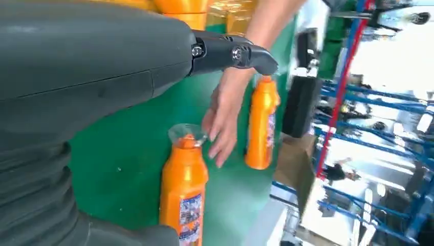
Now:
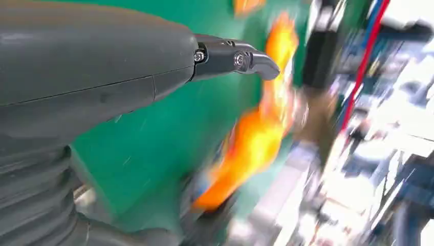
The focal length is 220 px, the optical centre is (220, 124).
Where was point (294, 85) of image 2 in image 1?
[275, 128]
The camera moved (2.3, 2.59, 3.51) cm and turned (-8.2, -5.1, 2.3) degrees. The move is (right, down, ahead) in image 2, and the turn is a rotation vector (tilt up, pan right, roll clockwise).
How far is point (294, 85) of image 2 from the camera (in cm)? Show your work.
In image 1: (275, 128)
Lens distortion: small
With the camera's turn undone = (275, 128) rotated by (8.2, 5.1, -2.3) degrees = (296, 93)
Shift in y = 93 - 85 = 8 px, too small to triangulate
Depth ≈ 86.2 cm
